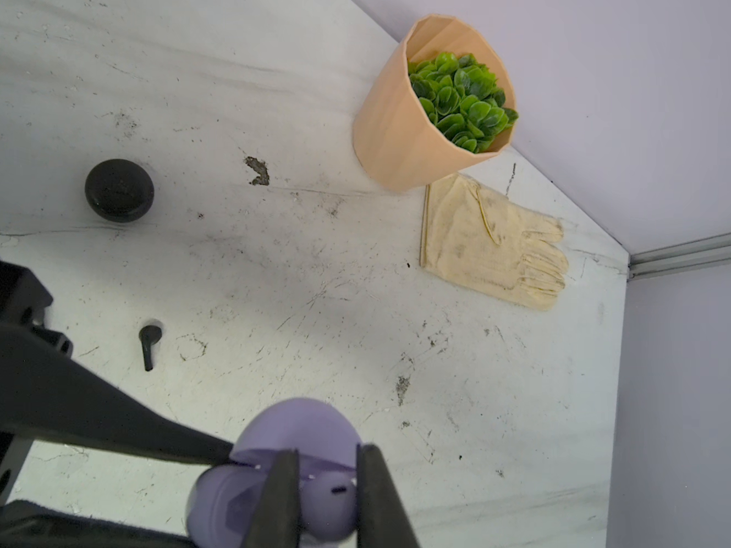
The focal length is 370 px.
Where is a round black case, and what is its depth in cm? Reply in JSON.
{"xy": [119, 189], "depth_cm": 29.5}
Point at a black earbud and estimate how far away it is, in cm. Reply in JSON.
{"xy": [147, 344], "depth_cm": 28.7}
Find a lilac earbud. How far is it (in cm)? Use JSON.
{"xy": [329, 507], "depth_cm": 8.6}
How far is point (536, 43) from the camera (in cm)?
45.7
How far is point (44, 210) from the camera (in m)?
0.287
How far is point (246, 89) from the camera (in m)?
0.386
